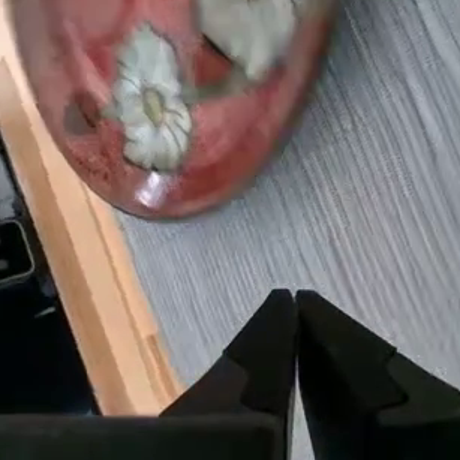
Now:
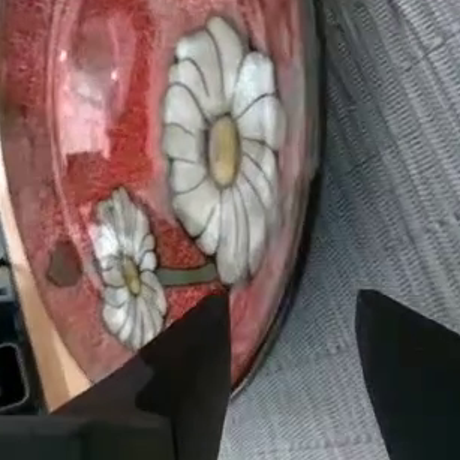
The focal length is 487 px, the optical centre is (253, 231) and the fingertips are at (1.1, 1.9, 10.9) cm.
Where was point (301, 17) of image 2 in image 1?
out of view
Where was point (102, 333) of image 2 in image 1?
[125, 167]
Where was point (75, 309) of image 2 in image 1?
[96, 152]
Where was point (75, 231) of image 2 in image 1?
[90, 81]
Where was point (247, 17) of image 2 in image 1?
out of view
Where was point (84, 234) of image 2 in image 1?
[101, 81]
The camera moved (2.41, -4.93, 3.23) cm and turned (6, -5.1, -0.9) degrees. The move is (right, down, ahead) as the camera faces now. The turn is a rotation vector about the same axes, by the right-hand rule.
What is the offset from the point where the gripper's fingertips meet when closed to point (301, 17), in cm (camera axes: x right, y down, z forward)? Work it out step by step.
Same point in image 1: out of view, so can't triangulate
Estimated depth ≈ 11.2 cm
Right of the camera = (x − centre x) × depth ÷ focal length = (301 − 253) × 11.2 ÷ 487 = 1.1 cm
Down from the camera = (y − centre y) × depth ÷ focal length = (17 − 231) × 11.2 ÷ 487 = -4.9 cm
From the fingertips = (right, down, depth) − fingertips = (1.1, -4.9, 11.2) − (1.1, 1.9, 10.9) = (0.0, -6.8, 0.3) cm
If I closed now, would that point be between the fingertips? no
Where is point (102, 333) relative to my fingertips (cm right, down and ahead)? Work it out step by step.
Same point in image 1: (125, 167)
Lens distortion: small
Corrected for the turn = (125, 167) rotated by (-6, 5.1, 0.9) degrees = (172, 217)
Parallax in y = 217 − 333 = -116 px
Pixels from centre = 217 − 231 = -14 px
Depth = (focal length × move down − pixels from centre × move ahead) ÷ parallax = (487 × (-4.93) − (-14) × 3.23) ÷ (-116) = (-2400.91 − (-45.22)) ÷ (-116) = -2355.69 ÷ (-116) = 20.3 cm
Right of the camera = (x − centre x) × depth ÷ focal length = (102 − 253) × 20.3 ÷ 487 = -6.3 cm
Down from the camera = (y − centre y) × depth ÷ focal length = (333 − 231) × 20.3 ÷ 487 = 4.3 cm
From the fingertips = (right, down, depth) − fingertips = (-6.3, 4.3, 20.3) − (1.1, 1.9, 10.9) = (-7.4, 2.4, 9.4) cm
If I closed now, would that point be between the fingertips? no
